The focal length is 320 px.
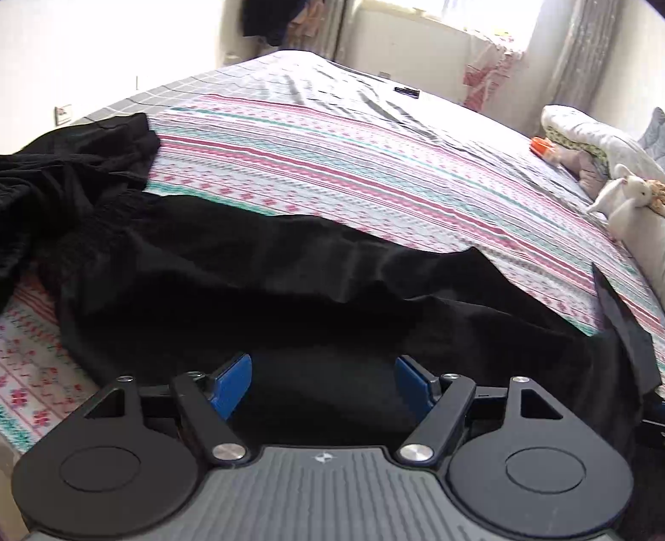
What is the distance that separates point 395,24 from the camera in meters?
1.789

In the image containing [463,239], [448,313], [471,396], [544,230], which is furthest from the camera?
[544,230]

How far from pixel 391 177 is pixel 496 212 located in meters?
0.191

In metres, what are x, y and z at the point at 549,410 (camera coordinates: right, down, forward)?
(0.062, 0.039, 0.069)

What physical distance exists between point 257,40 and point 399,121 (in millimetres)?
1862

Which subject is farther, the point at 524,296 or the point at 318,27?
the point at 318,27

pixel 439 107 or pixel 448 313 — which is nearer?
pixel 448 313

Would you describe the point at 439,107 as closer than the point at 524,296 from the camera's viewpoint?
No

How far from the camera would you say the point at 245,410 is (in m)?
0.170

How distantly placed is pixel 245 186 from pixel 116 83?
1303 millimetres

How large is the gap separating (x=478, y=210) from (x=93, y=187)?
51.6 cm

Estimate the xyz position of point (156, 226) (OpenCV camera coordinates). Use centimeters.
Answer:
(-14.0, -3.7, 22.8)

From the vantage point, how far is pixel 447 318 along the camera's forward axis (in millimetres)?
239

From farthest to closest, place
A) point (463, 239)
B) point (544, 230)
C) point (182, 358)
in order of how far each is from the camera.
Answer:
point (544, 230)
point (463, 239)
point (182, 358)

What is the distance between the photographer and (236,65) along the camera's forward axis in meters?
0.966

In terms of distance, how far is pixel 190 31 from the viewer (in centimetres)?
128.8

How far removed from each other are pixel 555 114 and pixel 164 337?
1691 millimetres

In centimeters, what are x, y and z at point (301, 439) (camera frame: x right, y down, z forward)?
(-1.8, 9.6, 16.5)

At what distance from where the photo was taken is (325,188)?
40.3 centimetres

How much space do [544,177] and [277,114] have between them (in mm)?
779

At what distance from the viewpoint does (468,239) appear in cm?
39.1

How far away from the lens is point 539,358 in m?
0.227

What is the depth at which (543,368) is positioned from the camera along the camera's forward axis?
8.81 inches
